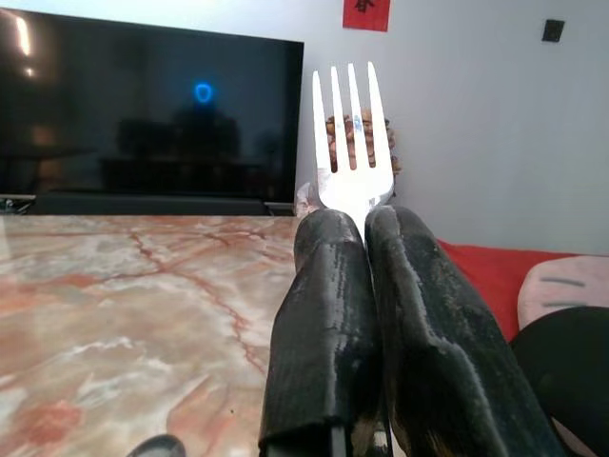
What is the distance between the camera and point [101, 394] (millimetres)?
329 mm

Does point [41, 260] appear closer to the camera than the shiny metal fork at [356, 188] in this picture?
No

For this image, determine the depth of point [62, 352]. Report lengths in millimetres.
381 mm

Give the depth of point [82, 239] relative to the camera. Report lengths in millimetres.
706 mm

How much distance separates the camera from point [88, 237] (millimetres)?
719 mm

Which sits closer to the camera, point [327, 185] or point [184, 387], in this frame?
Point [327, 185]

